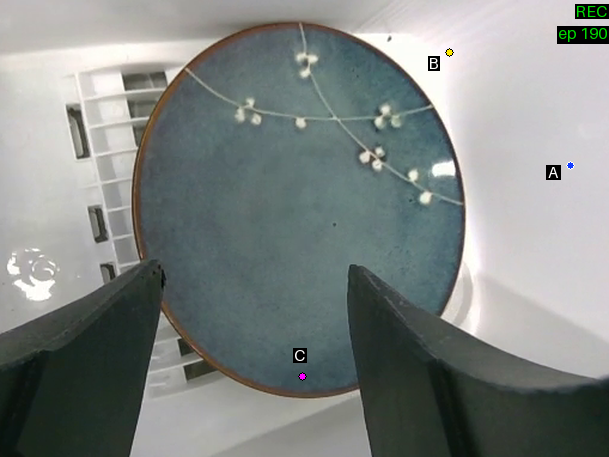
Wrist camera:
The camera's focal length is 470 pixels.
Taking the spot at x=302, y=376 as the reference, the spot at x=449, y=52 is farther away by sixty-nine millimetres.
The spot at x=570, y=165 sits two hundred eighty-five millimetres from the camera.
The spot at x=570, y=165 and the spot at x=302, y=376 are two hundred millimetres apart.
